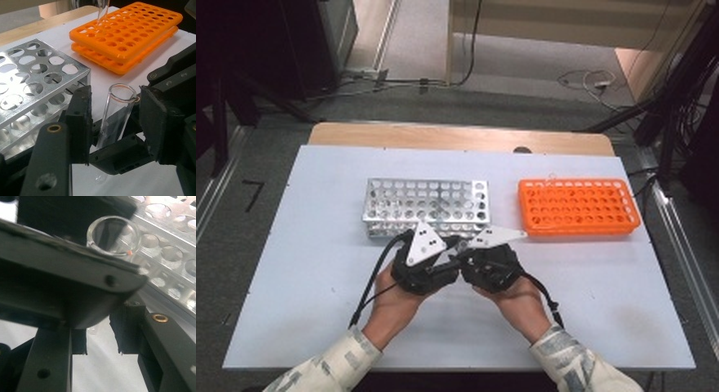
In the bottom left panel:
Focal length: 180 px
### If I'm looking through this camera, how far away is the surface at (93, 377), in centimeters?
It's roughly 14.5 centimeters from the lens.

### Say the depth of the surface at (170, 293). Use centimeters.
The depth is 17.1 centimeters.

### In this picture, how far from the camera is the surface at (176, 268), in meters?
Roughly 0.150 meters from the viewpoint.

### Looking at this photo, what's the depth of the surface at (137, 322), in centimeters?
Close to 8.1 centimeters.

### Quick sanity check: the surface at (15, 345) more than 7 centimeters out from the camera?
Yes

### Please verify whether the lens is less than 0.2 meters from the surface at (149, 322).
Yes

